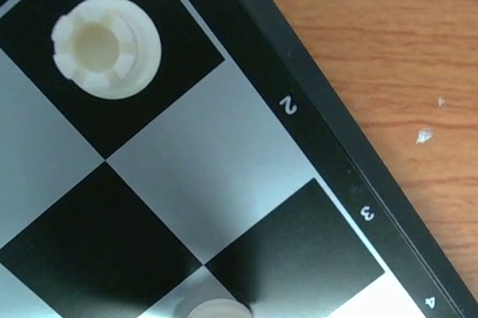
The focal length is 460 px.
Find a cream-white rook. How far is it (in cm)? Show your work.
Location: (108, 44)
Edge pixels: (71, 10), (145, 85)
Size in the image = √((145 - 71)² + (85 - 10)²) = 105 px
True size ≈ 1.8 cm
Distance from the camera = focal length · true size / size in the image = 460 · 1.8 / 105 = 7.9 cm
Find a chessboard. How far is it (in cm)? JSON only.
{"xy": [47, 220], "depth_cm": 9.5}
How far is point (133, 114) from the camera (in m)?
0.09
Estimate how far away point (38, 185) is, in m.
0.09
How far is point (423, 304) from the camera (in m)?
0.12
